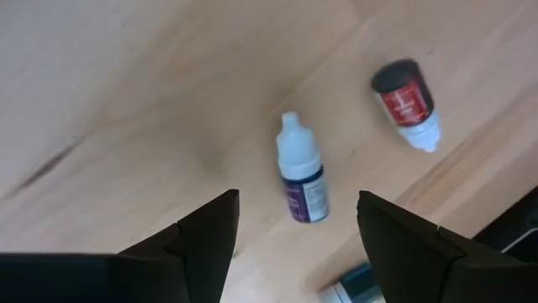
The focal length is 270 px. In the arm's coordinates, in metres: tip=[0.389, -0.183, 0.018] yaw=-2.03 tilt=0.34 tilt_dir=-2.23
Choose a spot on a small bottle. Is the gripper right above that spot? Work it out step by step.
Small bottle: pixel (299, 159)
Where the gripper would land: (287, 189)
Offset right in the picture ≈ 0.005 m
Offset up in the picture ≈ 0.016 m
Picture right, in the arm's axes = (cos(yaw), sin(yaw)) = (cos(-2.03), sin(-2.03)) = (-0.443, -0.896)
Picture up, in the arm's axes = (-sin(yaw), cos(yaw)) = (0.896, -0.443)
Move = offset right * picture right + offset up * picture up = 0.005 * (-0.443, -0.896) + 0.016 * (0.896, -0.443) = (0.012, -0.012) m
New position = tip + move = (0.389, -0.183) + (0.012, -0.012) = (0.401, -0.195) m
Distance to move = sqrt(0.012^2 + (-0.012)^2) = 0.017 m
Lined up (within 0.02 m)? 0.017 < 0.02, so yes
